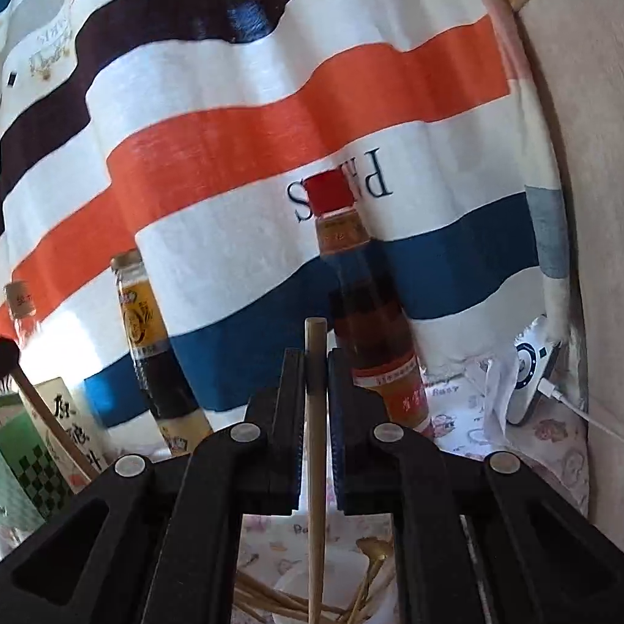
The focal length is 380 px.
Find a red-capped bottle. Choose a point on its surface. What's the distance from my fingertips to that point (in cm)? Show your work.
Where the fingertips would meet: at (318, 364), depth ≈ 12.9 cm
Red-capped bottle: at (371, 325), depth ≈ 29.5 cm
Forward = object depth - fingertip depth = 29.5 - 12.9 = 16.6 cm
Right of the fingertips ≈ 4.3 cm
Down from the fingertips ≈ 1.4 cm
Distance = sqrt(forward^2 + right^2 + down^2) = sqrt(16.6^2 + 4.3^2 + 1.4^2) = 17.2 cm
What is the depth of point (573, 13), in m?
0.143
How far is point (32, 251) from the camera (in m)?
0.299
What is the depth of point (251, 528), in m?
0.262
